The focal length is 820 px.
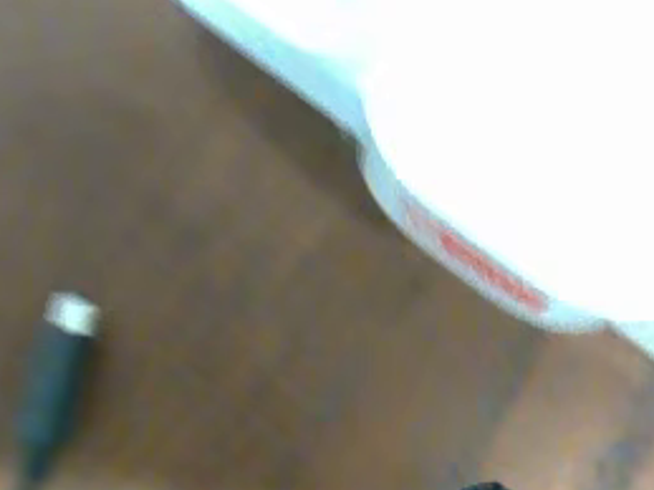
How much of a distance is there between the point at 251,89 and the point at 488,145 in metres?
0.074

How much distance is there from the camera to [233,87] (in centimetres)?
17.8

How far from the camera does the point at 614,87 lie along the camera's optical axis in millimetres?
117

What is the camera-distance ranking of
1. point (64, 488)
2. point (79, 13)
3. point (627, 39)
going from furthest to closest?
point (79, 13) > point (64, 488) > point (627, 39)

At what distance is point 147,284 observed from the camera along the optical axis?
16.8 centimetres

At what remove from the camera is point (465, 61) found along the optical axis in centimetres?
11.9

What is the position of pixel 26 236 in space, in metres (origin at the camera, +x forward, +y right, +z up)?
(0.170, -0.065, 0.002)

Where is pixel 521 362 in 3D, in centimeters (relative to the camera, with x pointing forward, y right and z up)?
(16.5, 3.5, -2.2)

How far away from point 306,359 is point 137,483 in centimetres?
4.2

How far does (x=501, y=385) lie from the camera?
16.4cm

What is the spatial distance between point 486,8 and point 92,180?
9.0 centimetres

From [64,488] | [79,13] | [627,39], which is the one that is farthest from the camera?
[79,13]

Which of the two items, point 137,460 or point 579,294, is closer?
point 579,294

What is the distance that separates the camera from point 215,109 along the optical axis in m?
0.177

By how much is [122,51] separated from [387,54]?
0.080 meters

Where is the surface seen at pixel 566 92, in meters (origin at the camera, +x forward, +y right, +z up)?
(0.117, 0.030, 0.020)

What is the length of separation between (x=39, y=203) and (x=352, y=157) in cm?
6.7

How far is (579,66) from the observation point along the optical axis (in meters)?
0.118

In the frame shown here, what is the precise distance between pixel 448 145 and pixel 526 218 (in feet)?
0.046

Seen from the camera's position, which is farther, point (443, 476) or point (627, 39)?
point (443, 476)

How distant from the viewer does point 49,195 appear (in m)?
0.172

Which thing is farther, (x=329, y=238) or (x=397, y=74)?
(x=329, y=238)

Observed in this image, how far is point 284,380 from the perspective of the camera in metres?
0.164
